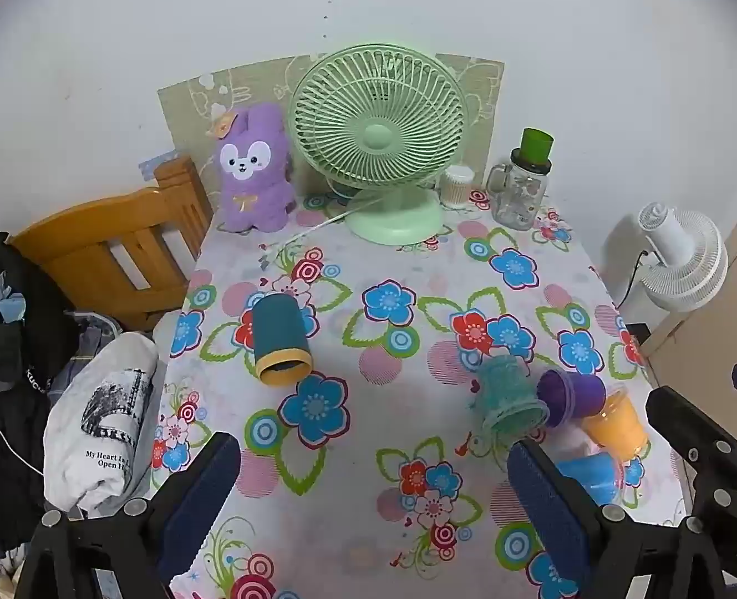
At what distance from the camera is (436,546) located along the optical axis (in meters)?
0.279

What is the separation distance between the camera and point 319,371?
0.416m

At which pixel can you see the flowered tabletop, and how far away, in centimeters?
[368, 508], 30.9 centimeters

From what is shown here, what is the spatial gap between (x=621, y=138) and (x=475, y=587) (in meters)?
0.884

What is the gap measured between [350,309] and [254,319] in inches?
5.30

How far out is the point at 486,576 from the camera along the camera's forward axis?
25.1 centimetres

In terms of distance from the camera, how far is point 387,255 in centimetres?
54.3

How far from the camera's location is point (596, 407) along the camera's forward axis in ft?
1.060

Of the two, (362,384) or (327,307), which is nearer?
(362,384)

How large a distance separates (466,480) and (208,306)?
1.425 ft

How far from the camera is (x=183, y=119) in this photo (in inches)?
19.32

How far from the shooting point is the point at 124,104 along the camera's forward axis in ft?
1.409

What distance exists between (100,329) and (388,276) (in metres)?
0.824

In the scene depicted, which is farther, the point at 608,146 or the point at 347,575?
the point at 608,146

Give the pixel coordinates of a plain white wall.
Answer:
(423,3)

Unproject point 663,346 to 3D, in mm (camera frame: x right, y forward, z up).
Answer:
(1316, 1088, -161)

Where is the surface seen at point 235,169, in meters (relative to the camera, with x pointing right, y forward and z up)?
(-0.219, 0.510, 0.221)

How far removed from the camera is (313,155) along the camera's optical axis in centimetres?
42.2
